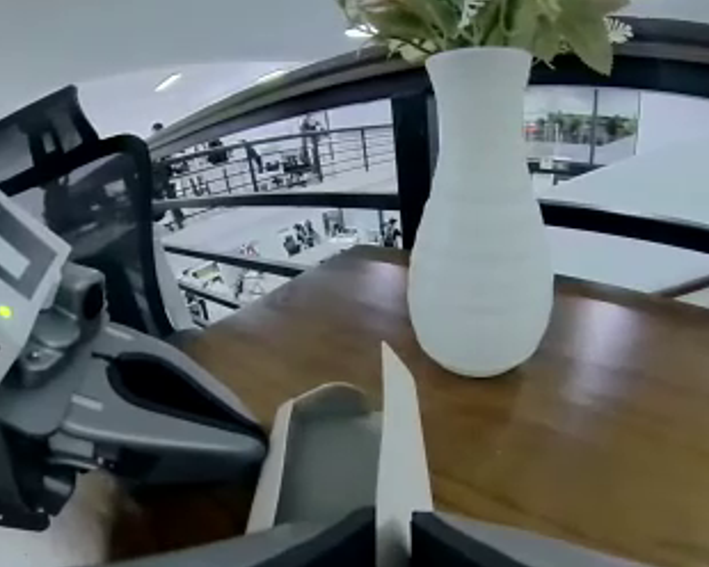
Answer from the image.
depth of the point at (330, 195) relative to the point at (266, 497), how much more
Report lengths in cm. Just the number.
52.4
Please give distance of the point at (330, 195) from the point at (472, 163). Report lengths in cm. Just the number.
51.0
At what distance from the camera does the point at (280, 314) appear? Report lengths in cm. Just the number.
37.1
How long would a straight line from the point at (266, 497) to the point at (108, 561) be? Report lengths in cm. Just the number.
11.1
How far does the camera sit from the point at (108, 561)? Report lengths in cm. Just the number.
13.8
